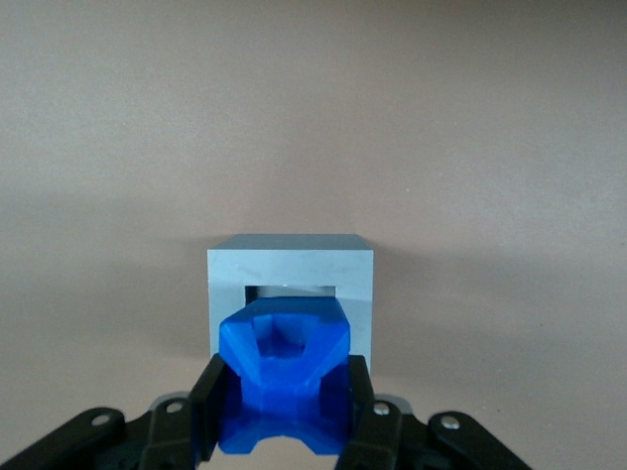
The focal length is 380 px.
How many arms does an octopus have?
An octopus has eight arms.
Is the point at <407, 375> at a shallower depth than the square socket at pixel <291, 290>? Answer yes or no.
No.
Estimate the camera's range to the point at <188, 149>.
275 millimeters.
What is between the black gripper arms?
A bright blue, angular piece with a hollow in it is between the arms.
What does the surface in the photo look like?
It is a plain, smooth, beige-grey surface.
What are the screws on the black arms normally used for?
Fastening parts together
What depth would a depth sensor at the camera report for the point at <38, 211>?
279 millimeters.
